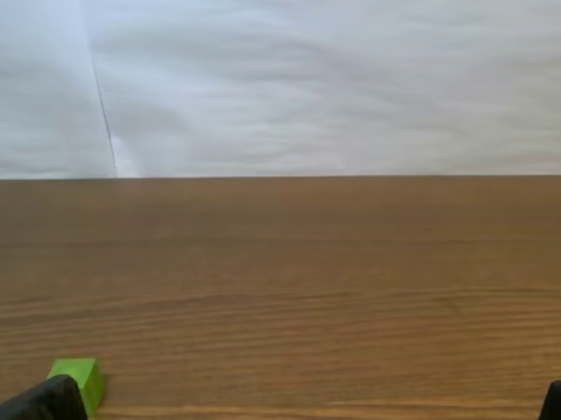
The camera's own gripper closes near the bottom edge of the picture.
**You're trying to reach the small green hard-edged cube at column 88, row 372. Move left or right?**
Left.

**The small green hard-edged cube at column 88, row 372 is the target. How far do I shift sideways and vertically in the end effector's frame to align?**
Left: 0.146 m / down: 0.133 m.

